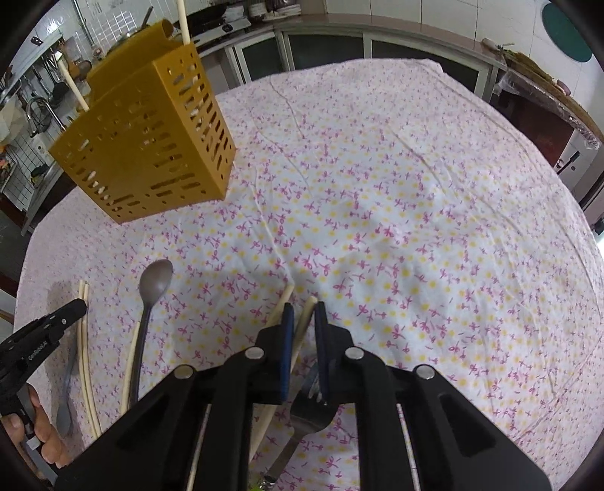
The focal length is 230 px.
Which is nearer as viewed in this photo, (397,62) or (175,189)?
(175,189)

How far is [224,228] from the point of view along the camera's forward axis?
176mm

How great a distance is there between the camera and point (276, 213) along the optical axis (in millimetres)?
174

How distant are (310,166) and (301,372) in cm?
15.8

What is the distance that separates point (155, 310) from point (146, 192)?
0.352 feet

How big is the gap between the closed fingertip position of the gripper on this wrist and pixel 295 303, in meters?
0.012

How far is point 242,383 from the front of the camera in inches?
2.40

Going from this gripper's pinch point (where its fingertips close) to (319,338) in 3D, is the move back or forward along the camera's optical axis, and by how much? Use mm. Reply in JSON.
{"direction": "back", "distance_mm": 39}

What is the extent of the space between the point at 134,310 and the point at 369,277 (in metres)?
0.188

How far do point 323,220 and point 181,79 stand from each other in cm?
14.9

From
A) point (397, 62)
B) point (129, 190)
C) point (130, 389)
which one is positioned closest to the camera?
point (130, 389)

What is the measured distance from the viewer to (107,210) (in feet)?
0.615

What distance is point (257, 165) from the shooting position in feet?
0.670

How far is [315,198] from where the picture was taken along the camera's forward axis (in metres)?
0.174

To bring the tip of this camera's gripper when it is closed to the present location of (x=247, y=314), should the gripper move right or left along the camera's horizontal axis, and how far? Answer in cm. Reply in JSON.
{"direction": "left", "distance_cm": 3.6}

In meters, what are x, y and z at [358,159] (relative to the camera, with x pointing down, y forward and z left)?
(-0.076, 0.187, -0.048)

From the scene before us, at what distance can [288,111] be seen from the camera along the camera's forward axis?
24.3cm

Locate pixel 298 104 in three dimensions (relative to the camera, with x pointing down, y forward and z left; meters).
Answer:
(-0.178, 0.249, 0.005)

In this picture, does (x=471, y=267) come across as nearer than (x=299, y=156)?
Yes

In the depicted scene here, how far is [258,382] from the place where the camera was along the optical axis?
0.221 ft

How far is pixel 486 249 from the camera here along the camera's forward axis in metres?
0.131

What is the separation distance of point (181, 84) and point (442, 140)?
0.238 m

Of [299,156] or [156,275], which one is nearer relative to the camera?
[156,275]

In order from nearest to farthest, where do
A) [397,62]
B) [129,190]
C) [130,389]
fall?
[130,389] → [129,190] → [397,62]

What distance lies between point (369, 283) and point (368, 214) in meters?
0.051

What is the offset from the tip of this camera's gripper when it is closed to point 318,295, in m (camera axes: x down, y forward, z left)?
(-0.007, 0.011, -0.009)

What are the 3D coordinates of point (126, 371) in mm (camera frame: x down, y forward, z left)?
(99, 127, 142)
